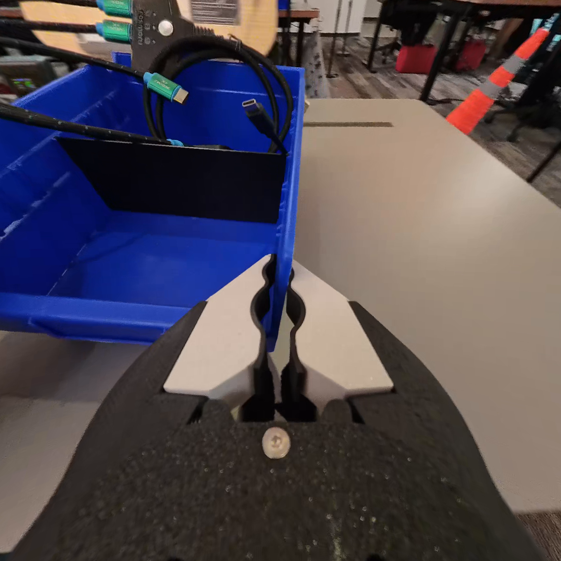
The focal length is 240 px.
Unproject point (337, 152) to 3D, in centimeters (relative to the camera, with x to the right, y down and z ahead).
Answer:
(10.1, -22.9, 42.0)

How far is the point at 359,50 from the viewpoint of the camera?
4.182 metres

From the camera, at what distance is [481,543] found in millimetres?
38

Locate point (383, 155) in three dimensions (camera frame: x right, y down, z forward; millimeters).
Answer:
(183, -222, 417)

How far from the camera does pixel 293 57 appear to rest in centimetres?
219.2

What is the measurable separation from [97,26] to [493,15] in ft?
9.574

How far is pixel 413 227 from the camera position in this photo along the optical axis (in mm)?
299

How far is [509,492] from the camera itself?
146mm

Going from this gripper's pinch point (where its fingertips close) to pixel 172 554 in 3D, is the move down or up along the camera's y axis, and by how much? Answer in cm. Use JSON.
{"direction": "down", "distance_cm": 5.8}

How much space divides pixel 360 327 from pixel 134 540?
73 mm

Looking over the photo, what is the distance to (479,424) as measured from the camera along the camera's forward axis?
0.168 m

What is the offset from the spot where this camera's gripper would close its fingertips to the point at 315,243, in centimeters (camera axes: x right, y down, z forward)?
(4.2, -2.8, 12.6)

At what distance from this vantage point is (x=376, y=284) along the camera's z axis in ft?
0.799

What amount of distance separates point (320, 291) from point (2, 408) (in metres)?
0.241

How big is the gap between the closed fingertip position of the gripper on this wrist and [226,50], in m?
0.238

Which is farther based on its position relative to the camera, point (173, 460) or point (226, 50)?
point (226, 50)

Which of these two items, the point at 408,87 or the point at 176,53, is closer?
the point at 176,53

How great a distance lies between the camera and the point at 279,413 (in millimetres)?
168

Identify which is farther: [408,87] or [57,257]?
[408,87]

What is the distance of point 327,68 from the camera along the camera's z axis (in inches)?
133.05

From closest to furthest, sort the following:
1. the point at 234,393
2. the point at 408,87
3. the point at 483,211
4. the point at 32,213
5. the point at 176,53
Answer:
the point at 234,393 < the point at 32,213 < the point at 176,53 < the point at 483,211 < the point at 408,87

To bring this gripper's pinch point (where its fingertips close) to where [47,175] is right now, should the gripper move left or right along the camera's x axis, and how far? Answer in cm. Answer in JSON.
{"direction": "left", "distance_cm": 19.1}

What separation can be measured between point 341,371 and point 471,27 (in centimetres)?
573.4

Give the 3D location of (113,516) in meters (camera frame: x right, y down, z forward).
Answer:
(-0.029, 0.040, 0.040)

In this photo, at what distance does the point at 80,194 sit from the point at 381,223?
32.9 cm

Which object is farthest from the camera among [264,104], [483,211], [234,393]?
[483,211]

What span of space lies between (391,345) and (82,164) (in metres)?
0.286
